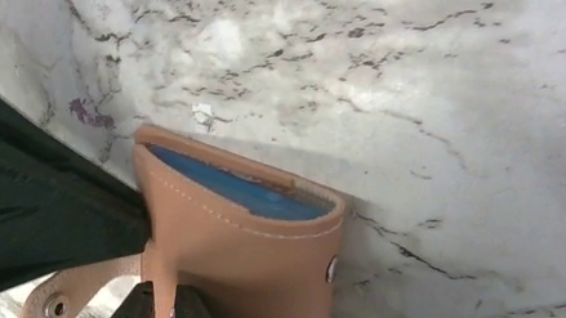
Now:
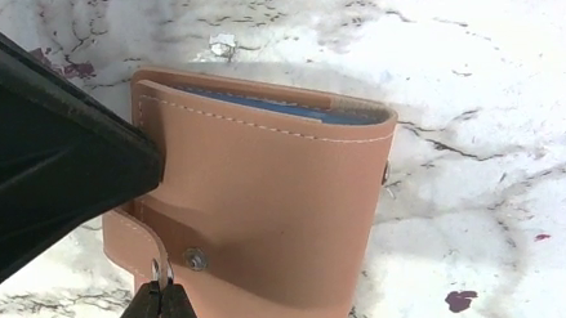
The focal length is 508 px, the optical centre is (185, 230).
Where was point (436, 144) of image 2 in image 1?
[401, 250]
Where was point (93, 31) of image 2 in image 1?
[111, 89]
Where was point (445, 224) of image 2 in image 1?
out of view
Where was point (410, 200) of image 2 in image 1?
[380, 304]
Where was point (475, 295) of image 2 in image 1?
out of view
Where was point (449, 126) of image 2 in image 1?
[412, 232]
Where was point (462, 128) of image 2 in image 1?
[427, 237]
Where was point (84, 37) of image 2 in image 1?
[106, 93]
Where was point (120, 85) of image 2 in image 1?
[132, 139]
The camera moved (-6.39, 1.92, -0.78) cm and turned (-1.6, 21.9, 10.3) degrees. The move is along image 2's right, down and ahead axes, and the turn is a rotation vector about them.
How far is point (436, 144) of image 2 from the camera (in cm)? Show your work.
In image 1: (401, 250)
Lens distortion: small
With the camera's turn undone = (401, 250) rotated by (1.6, -21.9, -10.3) degrees = (195, 216)
Shift in x = 195 - 436 = -241 px
Pixels from centre = 195 - 185 = 10 px
Depth = (focal length · move right - pixels from centre · move ahead) / shift = (508 · (-6.39) - 10 · (-0.78)) / (-241) = (-3246.12 - (-7.8)) / (-241) = -3238.32 / (-241) = 13.4 cm
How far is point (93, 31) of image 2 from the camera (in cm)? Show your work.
In image 1: (111, 89)
Lens distortion: small
With the camera's turn undone = (111, 89) rotated by (1.6, -21.9, -10.3) degrees = (-143, 88)
Shift in x = -143 - 93 = -236 px
Pixels from centre = -143 - 185 = -328 px
Depth = (focal length · move right - pixels from centre · move ahead) / shift = (508 · (-6.39) - (-328) · (-0.78)) / (-236) = (-3246.12 - 255.84) / (-236) = -3501.96 / (-236) = 14.8 cm
